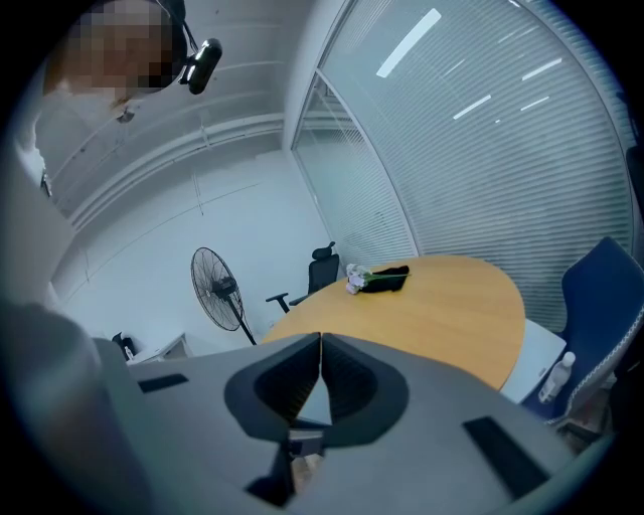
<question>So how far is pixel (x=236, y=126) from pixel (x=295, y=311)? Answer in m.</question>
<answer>I get 2.12 m.</answer>
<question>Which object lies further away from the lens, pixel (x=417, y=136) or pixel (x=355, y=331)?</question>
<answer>Pixel (x=417, y=136), by depth.</answer>
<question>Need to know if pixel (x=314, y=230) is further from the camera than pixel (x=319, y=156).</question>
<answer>yes</answer>
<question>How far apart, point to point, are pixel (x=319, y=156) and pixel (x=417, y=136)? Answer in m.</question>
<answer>That's roughly 1.05 m.</answer>
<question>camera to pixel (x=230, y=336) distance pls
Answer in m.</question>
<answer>I'd say 1.59 m.</answer>
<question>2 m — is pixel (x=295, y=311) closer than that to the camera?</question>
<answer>yes</answer>
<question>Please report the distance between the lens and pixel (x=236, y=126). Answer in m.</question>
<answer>Somewhere near 1.31 m.</answer>
